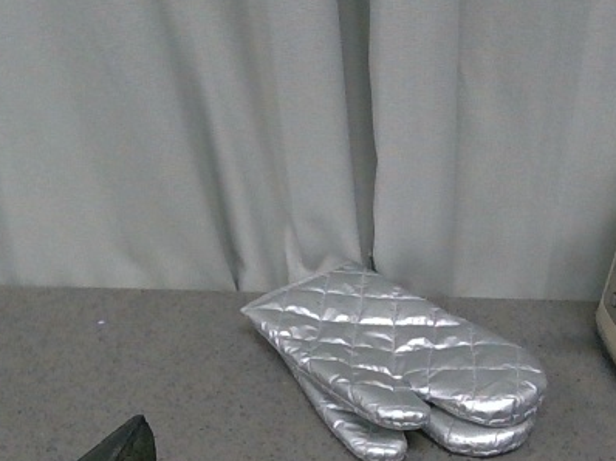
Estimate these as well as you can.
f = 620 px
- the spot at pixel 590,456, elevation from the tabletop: 0 millimetres
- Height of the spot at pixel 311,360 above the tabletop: 37 millimetres
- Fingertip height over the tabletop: 283 millimetres
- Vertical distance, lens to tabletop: 353 millimetres
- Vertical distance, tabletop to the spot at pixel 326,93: 223 millimetres
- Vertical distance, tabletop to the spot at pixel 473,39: 270 millimetres
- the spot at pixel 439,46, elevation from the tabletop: 267 millimetres
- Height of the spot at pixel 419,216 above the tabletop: 104 millimetres
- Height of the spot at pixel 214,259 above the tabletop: 41 millimetres
